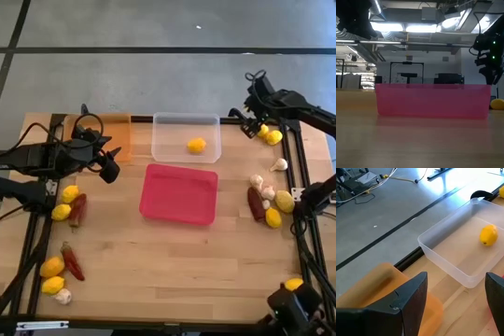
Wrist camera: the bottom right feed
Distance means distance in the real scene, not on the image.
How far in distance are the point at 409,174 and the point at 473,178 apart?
120.9cm

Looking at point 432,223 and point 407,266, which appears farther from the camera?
point 432,223

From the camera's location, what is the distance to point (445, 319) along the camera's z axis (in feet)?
1.054

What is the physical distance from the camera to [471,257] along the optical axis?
411 millimetres

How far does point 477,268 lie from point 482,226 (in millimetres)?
168

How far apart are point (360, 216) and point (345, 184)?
860 mm

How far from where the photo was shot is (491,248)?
1.357 feet

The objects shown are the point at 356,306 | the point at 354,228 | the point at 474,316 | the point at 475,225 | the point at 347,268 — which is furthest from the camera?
the point at 354,228

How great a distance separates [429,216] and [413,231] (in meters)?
0.339

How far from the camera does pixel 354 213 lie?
7.976 feet

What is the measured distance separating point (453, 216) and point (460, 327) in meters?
0.306

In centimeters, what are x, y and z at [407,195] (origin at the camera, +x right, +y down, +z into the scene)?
(-19.4, -87.9, 248.8)

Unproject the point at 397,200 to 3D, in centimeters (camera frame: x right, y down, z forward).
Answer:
(-33.4, -77.6, 244.4)

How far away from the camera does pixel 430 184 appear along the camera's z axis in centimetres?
258.6

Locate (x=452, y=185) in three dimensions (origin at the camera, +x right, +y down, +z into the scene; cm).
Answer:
(52.3, -105.6, 243.8)

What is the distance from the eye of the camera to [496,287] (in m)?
0.080

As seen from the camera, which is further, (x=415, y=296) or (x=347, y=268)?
(x=347, y=268)

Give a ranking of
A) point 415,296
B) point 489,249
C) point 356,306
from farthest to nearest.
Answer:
point 489,249 > point 356,306 > point 415,296

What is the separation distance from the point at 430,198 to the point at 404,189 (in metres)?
0.575

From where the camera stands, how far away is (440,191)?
2395 mm

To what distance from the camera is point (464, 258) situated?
0.414 m

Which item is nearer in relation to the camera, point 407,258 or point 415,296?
point 415,296

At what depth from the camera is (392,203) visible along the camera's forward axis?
7.925 feet
